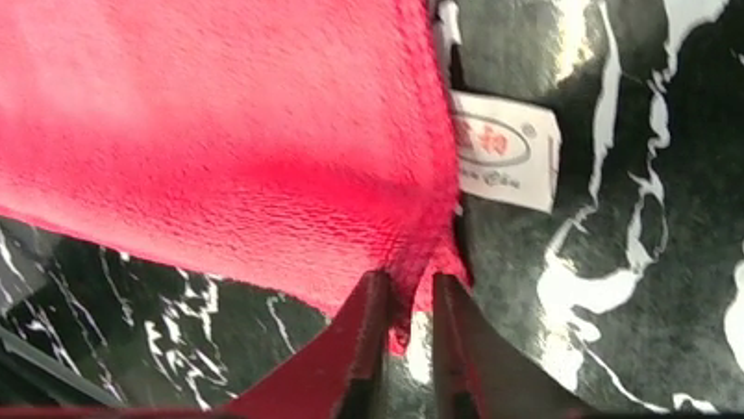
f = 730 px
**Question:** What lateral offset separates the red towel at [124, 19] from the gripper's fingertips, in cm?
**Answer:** Roughly 7.2 cm left.

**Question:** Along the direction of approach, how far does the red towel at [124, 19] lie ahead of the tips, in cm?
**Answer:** 6.9 cm from the fingertips.

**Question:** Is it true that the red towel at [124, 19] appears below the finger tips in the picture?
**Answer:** No.

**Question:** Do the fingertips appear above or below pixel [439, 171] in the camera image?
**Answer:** The fingertips appear below pixel [439, 171] in the camera image.

